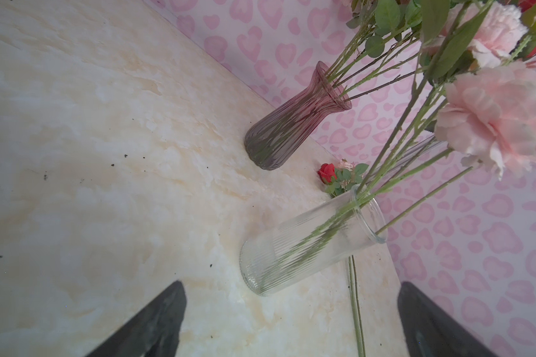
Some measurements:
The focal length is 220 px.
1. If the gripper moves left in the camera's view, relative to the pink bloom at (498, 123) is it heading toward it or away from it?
Away from it.
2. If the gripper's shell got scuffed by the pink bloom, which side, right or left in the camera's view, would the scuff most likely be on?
Right.
